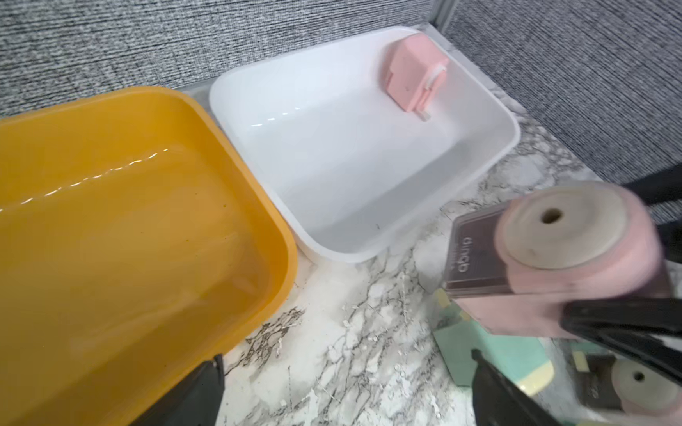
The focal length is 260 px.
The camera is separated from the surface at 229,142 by 9.5 in.
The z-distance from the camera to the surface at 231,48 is 15.6 in.
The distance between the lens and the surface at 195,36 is 14.3 in.
